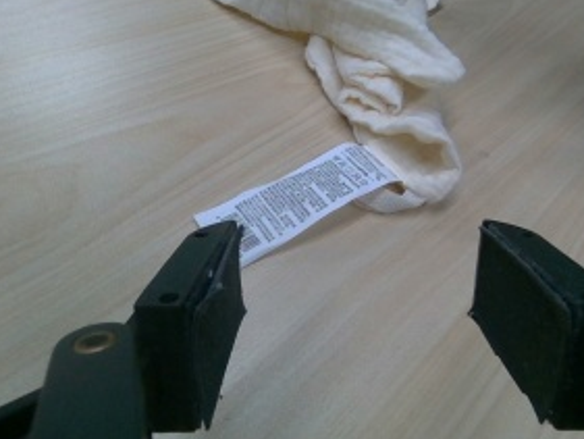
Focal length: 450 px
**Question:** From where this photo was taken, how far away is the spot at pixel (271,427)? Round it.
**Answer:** roughly 14 centimetres

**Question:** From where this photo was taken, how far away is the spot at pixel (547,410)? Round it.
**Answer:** roughly 7 centimetres

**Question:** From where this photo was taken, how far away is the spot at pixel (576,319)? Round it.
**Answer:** roughly 7 centimetres

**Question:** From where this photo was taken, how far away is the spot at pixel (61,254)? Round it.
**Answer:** roughly 16 centimetres

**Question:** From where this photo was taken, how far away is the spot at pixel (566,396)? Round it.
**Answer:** roughly 7 centimetres

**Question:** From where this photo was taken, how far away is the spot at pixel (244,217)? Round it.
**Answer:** roughly 19 centimetres

